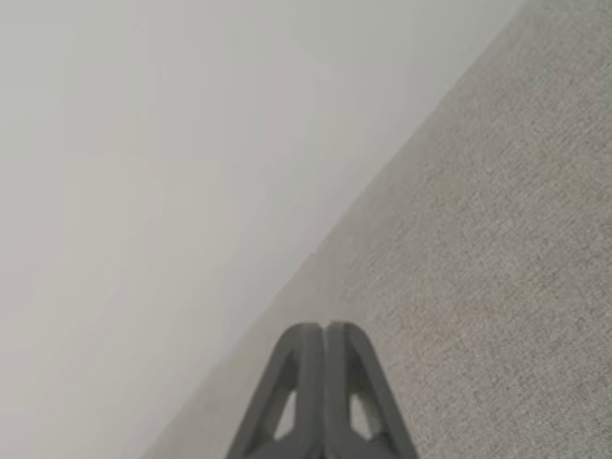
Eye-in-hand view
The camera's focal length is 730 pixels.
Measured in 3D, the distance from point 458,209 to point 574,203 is eight centimetres.
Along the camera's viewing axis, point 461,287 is thirty centimetres out.
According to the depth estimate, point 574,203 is twenty-six centimetres from the camera.
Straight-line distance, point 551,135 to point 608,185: five centimetres.
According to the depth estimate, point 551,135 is twenty-nine centimetres from the camera.
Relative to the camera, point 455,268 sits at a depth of thirty-one centimetres.
